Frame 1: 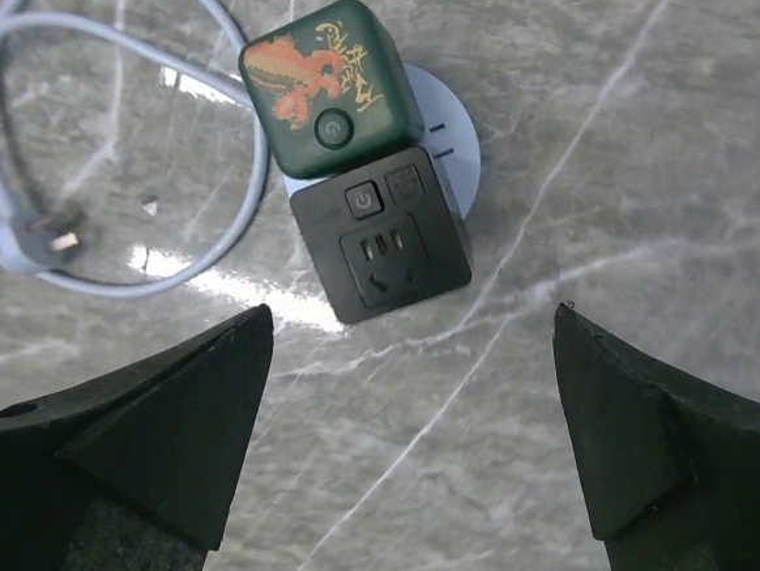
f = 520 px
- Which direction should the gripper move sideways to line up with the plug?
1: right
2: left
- 2: left
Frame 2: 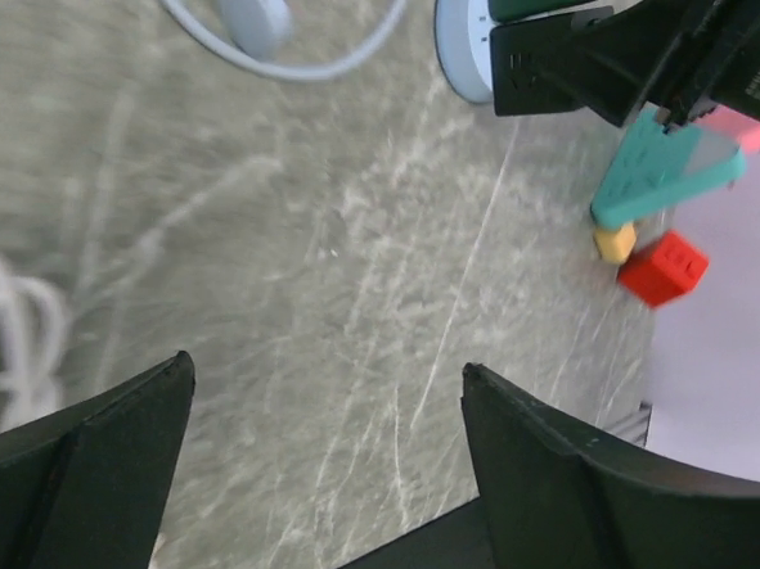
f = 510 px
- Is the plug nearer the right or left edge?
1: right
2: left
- 2: left
